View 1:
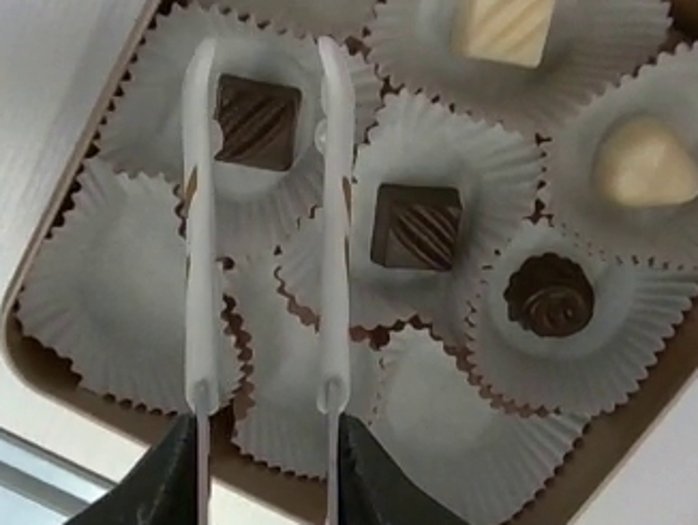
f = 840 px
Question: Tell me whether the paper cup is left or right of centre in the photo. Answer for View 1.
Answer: left

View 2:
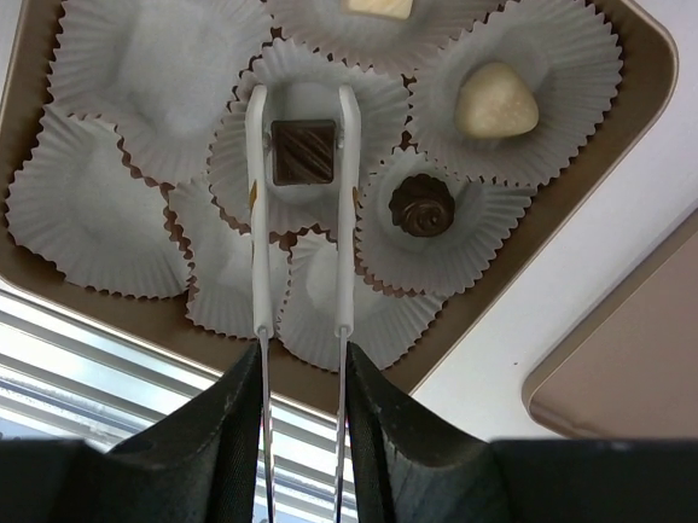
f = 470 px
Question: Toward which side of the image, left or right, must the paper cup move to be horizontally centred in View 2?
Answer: left

